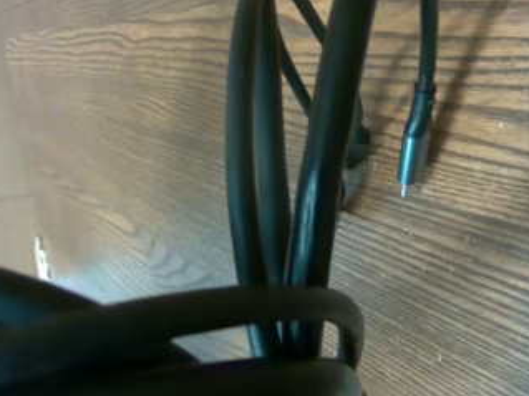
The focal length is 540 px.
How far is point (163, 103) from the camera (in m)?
0.356
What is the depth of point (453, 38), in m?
0.169
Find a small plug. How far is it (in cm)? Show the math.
Location: (418, 126)
Opposite edges: (410, 185), (422, 86)
Size in the image = sqrt((422 - 410)^2 + (185 - 86)^2) = 100 px
Real size ≈ 3.5 cm
Distance from the camera = focal length * real size / size in the image = 540 * 3.5 / 100 = 18.9 cm
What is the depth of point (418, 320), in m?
0.209
